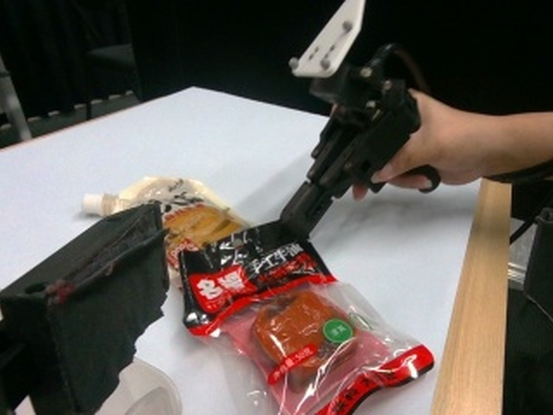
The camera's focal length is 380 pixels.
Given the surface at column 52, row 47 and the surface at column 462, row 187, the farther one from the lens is the surface at column 52, row 47.
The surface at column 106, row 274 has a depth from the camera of 7 centimetres.
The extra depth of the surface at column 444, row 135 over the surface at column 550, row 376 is 6 centimetres.
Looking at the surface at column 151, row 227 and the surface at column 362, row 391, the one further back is the surface at column 362, row 391.
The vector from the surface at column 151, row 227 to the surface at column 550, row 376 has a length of 26 centimetres.
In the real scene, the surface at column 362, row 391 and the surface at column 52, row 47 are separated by 251 centimetres, point to point.
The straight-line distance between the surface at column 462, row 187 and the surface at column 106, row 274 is 42 centimetres.
